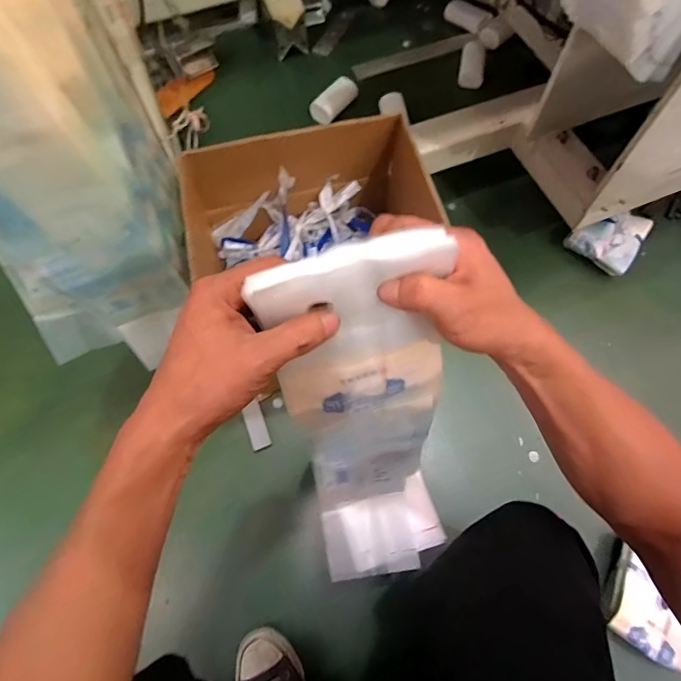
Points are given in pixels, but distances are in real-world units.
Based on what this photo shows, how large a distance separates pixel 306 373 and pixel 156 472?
12.0 cm

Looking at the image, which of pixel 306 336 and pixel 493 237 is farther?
pixel 493 237

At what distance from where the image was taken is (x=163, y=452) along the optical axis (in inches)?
10.12

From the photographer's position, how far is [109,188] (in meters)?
0.41

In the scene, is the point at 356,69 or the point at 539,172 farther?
the point at 356,69

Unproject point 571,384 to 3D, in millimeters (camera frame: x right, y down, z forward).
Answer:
(174, 33, 326)

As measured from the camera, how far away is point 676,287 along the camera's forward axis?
1.01 metres

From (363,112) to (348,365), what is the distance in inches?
45.46

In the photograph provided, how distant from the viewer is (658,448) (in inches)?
13.39

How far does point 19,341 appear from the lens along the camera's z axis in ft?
3.18

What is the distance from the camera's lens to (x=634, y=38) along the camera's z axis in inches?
19.38

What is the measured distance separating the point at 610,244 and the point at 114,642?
109.1 cm

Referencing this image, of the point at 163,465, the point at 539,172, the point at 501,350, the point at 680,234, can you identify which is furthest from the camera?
the point at 680,234

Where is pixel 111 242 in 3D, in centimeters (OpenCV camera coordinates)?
(-24.8, -10.6, 46.7)

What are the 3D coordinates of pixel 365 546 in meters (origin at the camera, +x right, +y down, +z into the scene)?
(0.036, 0.297, 0.623)

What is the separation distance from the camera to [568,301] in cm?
112.8

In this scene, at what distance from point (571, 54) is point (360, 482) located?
0.76 metres

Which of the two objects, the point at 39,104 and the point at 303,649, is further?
the point at 303,649

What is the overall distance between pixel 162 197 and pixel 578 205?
76.2cm

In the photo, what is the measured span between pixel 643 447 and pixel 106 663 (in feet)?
1.31

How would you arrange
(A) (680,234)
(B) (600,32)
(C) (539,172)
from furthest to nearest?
(A) (680,234)
(C) (539,172)
(B) (600,32)

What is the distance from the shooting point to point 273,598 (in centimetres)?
78.4

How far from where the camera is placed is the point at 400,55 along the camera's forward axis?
1247 mm
